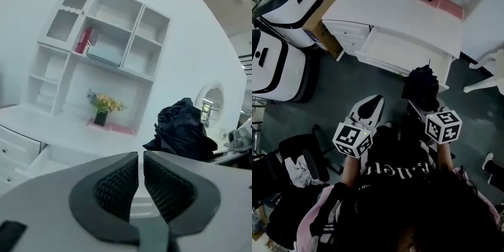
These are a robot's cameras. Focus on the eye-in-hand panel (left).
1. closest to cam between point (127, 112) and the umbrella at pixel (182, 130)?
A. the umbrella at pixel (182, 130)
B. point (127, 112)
A
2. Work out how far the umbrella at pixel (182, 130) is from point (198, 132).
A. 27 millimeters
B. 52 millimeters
A
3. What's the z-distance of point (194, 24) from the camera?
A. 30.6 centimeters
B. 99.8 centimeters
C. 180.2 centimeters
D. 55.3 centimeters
B
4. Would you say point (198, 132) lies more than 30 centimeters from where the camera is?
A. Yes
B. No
B
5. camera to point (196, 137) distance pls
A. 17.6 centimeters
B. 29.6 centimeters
A
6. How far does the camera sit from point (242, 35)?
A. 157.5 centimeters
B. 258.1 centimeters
B
